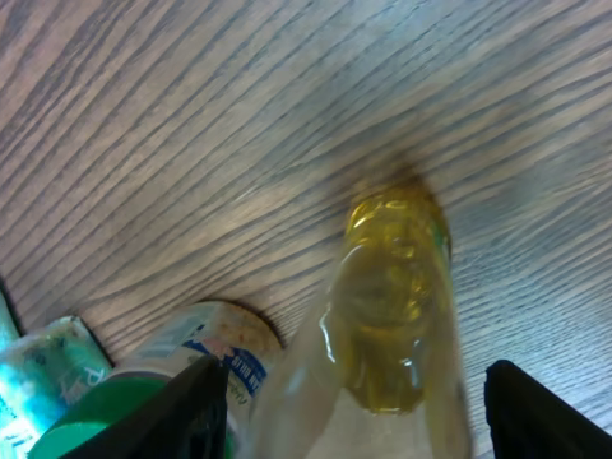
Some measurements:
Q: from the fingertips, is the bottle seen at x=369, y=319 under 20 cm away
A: yes
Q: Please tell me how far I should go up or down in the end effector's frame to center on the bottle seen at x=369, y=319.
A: down by 3.5 cm
